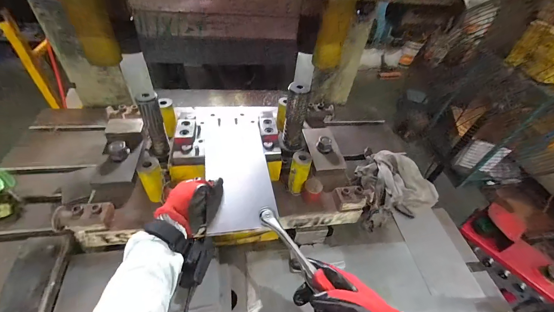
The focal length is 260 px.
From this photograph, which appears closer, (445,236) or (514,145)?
(445,236)

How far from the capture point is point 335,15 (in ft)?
1.053

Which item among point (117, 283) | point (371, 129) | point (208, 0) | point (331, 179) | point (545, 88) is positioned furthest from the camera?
point (545, 88)

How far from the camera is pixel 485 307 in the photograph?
1.920 ft

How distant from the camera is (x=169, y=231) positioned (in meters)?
0.356

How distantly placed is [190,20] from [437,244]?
29.87 inches

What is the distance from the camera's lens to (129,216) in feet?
1.741

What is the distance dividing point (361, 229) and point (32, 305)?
2.183 ft

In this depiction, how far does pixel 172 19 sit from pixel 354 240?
0.609m

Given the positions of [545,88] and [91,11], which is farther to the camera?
[545,88]

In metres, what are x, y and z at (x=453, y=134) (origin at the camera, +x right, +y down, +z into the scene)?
(1.580, -0.194, 2.314)

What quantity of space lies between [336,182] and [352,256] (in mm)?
189

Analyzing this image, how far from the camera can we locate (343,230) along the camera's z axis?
2.182 ft

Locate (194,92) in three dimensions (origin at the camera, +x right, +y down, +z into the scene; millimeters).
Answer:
(-463, -357, 1448)

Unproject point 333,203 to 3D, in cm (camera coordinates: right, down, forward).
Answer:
(12.7, 10.6, 58.1)

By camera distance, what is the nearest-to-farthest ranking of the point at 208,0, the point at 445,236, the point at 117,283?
the point at 117,283, the point at 208,0, the point at 445,236

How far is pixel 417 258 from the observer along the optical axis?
65.5 cm

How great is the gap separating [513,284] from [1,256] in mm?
1554

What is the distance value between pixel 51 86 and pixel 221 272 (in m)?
1.029

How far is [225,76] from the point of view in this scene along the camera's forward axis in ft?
7.017

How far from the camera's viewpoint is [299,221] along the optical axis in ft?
1.842

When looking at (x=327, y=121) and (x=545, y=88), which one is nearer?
(x=327, y=121)

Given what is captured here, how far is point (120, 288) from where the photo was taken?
0.288 metres
